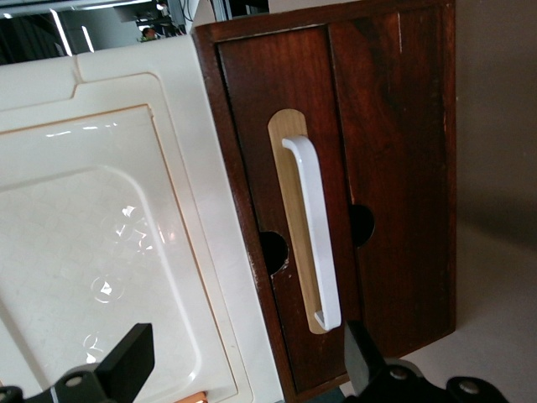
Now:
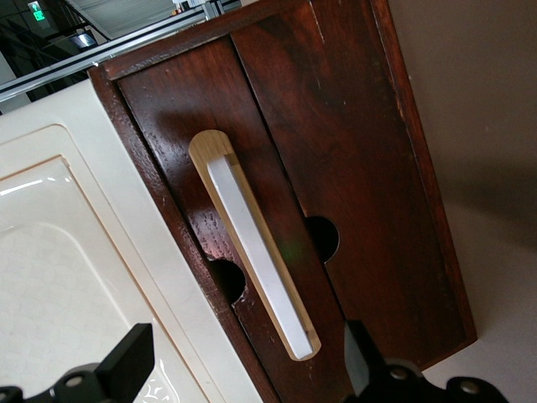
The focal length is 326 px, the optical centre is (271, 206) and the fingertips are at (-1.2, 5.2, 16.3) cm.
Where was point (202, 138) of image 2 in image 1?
[283, 115]
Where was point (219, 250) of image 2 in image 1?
[271, 222]
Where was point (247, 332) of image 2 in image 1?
[278, 303]
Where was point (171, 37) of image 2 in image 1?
[277, 14]
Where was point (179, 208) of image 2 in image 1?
[247, 177]
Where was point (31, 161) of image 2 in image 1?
[117, 105]
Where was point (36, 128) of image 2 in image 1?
[130, 73]
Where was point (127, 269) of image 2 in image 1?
[184, 227]
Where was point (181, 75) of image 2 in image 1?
[277, 52]
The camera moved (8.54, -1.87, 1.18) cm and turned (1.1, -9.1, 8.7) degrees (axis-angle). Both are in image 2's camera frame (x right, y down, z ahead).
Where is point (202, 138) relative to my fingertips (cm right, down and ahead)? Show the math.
In image 1: (283, 115)
Lens distortion: small
Without the rotation = (283, 115) rotated by (-1.1, 9.1, -8.7) degrees = (321, 116)
Shift in x = 321 − 202 = 119 px
Pixels from centre = 321 − 271 = 50 px
Depth = (focal length × move right − pixels from centre × move ahead) / shift = (326 × 8.54 − 50 × 1.18) / 119 = (2784.04 − 59) / 119 = 2725.04 / 119 = 22.9 cm
Right of the camera = (x − centre x) × depth / focal length = (202 − 271) × 22.9 / 326 = -4.8 cm
Down from the camera = (y − centre y) × depth / focal length = (138 − 206) × 22.9 / 326 = -4.8 cm
From the fingertips = (right, down, depth) − fingertips = (-4.8, -4.8, 22.9) − (-1.2, 5.2, 16.3) = (-3.6, -10.0, 6.6) cm
Between the fingers? no
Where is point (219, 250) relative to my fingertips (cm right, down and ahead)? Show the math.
In image 1: (271, 222)
Lens distortion: small
Without the rotation = (271, 222) rotated by (-1.1, 9.1, -8.7) degrees = (326, 224)
Shift in x = 326 − 219 = 107 px
Pixels from centre = 326 − 271 = 55 px
Depth = (focal length × move right − pixels from centre × move ahead) / shift = (326 × 8.54 − 55 × 1.18) / 107 = (2784.04 − 64.9) / 107 = 2719.14 / 107 = 25.4 cm
Right of the camera = (x − centre x) × depth / focal length = (219 − 271) × 25.4 / 326 = -4.1 cm
Down from the camera = (y − centre y) × depth / focal length = (250 − 206) × 25.4 / 326 = 3.4 cm
From the fingertips = (right, down, depth) − fingertips = (-4.1, 3.4, 25.4) − (-1.2, 5.2, 16.3) = (-2.9, -1.8, 9.1) cm
Between the fingers? no
